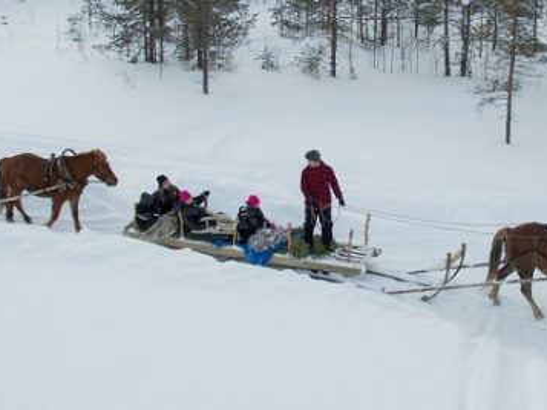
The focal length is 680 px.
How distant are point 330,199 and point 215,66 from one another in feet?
52.1

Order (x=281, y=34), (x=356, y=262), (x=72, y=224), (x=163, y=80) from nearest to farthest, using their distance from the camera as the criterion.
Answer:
(x=356, y=262) < (x=72, y=224) < (x=163, y=80) < (x=281, y=34)

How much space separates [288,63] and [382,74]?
4133 mm

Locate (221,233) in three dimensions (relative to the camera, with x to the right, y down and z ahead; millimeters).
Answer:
(-805, 436, 10429)

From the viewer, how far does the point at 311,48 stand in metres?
28.4

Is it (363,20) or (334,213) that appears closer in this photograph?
(334,213)

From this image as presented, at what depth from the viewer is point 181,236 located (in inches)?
414

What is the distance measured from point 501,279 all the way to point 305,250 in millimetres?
2730

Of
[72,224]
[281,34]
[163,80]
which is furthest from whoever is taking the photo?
[281,34]

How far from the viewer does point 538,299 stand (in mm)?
10016

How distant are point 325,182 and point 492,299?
2.74 metres

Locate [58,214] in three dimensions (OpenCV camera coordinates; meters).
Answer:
(-3.88, 0.18, 11.97)

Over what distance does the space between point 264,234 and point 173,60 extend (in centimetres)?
1833

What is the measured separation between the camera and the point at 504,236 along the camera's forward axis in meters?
9.54

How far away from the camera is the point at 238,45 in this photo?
28078 mm

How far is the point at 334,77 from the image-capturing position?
28.0 m

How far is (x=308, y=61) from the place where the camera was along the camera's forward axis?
90.6 ft

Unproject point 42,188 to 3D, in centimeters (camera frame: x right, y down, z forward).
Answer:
(-411, -29, 1173)

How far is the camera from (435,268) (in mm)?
10272

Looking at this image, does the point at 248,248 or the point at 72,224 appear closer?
the point at 248,248

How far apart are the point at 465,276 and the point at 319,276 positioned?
2.46 m

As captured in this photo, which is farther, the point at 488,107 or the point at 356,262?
the point at 488,107

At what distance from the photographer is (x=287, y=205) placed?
14178 millimetres
